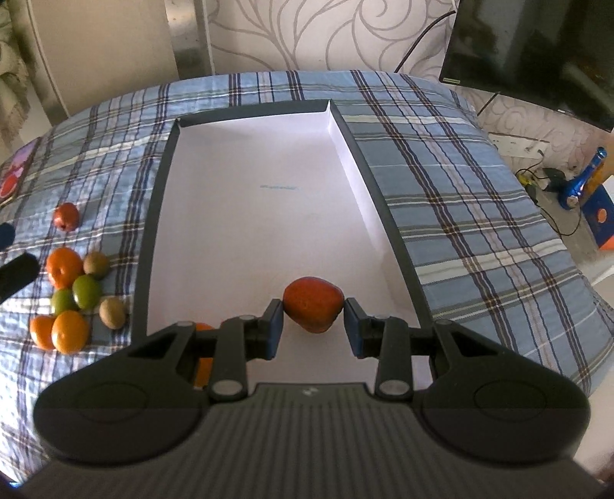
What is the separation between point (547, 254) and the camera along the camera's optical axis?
227 mm

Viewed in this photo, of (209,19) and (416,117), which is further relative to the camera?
(209,19)

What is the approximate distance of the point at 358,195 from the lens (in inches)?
9.77

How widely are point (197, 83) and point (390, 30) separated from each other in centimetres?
38.9

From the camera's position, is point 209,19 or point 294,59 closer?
point 209,19

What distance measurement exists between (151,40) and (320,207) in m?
0.438

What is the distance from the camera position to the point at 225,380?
5.9 centimetres

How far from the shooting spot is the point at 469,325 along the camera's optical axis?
0.185 meters

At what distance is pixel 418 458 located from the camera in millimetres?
35

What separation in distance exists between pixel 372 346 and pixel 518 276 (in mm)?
205

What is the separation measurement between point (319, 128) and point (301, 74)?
0.144 metres

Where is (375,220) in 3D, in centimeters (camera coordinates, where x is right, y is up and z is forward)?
(4.9, 1.3, 21.5)

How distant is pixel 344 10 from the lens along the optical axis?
1.331ft

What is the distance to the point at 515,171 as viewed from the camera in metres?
0.833

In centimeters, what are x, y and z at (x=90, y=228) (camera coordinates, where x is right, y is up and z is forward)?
(-23.0, 1.0, 23.0)

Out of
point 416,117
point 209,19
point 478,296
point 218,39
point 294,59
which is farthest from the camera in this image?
point 294,59

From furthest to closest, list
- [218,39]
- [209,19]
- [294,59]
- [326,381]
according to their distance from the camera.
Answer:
[294,59] > [218,39] > [209,19] > [326,381]

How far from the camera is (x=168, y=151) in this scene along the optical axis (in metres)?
0.240

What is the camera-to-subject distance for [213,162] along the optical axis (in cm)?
27.4

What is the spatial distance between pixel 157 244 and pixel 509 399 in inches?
8.59

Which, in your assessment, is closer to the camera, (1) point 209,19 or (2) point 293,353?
(2) point 293,353

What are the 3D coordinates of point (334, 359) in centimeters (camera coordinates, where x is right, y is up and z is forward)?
(1.5, -8.1, 17.6)

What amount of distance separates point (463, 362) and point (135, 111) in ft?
1.490
